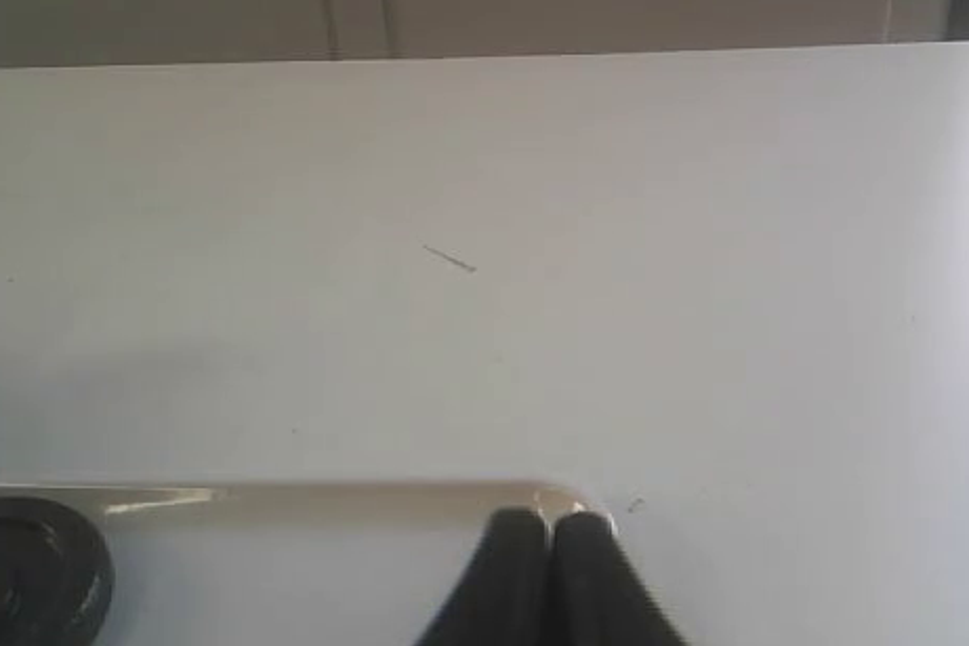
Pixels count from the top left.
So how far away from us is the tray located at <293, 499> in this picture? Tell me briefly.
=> About 383 millimetres.
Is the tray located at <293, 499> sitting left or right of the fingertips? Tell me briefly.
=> From what I can see, left.
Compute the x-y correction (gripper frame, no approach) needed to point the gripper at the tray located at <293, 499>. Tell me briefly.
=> You'd move 91 millimetres to the left and 128 millimetres down.
